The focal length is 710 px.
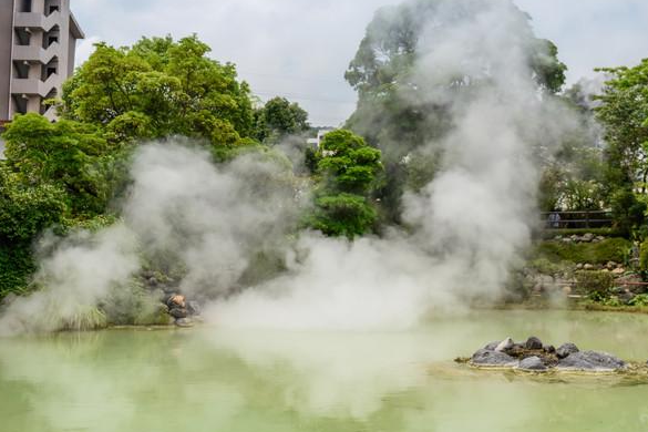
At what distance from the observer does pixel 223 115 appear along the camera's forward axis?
20811 millimetres

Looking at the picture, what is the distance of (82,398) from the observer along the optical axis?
8.21m

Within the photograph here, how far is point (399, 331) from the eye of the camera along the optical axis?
14.7 metres

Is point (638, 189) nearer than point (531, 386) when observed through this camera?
No

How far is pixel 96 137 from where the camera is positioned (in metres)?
18.4

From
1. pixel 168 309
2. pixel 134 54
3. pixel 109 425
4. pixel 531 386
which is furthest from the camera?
pixel 134 54

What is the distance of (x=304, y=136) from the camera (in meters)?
32.2

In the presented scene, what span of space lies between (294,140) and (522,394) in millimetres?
22209

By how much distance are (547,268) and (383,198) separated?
6380 millimetres

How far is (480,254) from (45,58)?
24.8m

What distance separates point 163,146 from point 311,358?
32.2 feet

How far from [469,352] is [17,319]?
932 cm

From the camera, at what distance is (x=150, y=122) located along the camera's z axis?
19.5 m

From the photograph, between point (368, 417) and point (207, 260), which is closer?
point (368, 417)

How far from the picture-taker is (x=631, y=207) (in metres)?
24.3

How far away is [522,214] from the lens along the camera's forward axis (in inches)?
910

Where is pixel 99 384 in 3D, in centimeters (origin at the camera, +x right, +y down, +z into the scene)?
(-279, 210, 904)

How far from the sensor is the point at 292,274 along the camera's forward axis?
62.5 ft

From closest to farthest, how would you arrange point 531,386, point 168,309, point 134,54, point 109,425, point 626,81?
point 109,425 < point 531,386 < point 168,309 < point 134,54 < point 626,81

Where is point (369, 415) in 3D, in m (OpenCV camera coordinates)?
(0.46, 2.03, 7.22)

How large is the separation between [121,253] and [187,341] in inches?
158

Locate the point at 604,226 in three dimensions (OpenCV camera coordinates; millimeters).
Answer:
(10692, 403, 26592)

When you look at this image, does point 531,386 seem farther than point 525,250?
No
